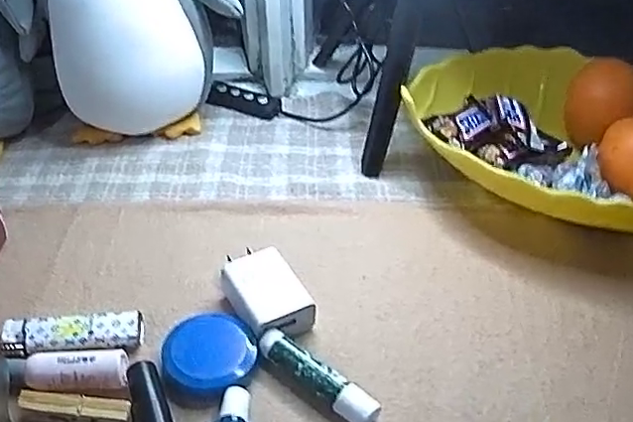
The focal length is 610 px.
Looking at the picture, what's the actual width of the blue round lid located at x=208, y=356 (cm)? Answer: 4.9 centimetres
Measure the white charger located at x=263, y=289 to the blue round lid located at x=208, y=356, straight line. Measure in cm. Answer: 4.7 centimetres
need width of the white charger located at x=263, y=289
Measure in cm. Answer: 3.8 centimetres
distance from camera to the blue round lid located at x=208, y=356 (cm)? Answer: 30.2 centimetres
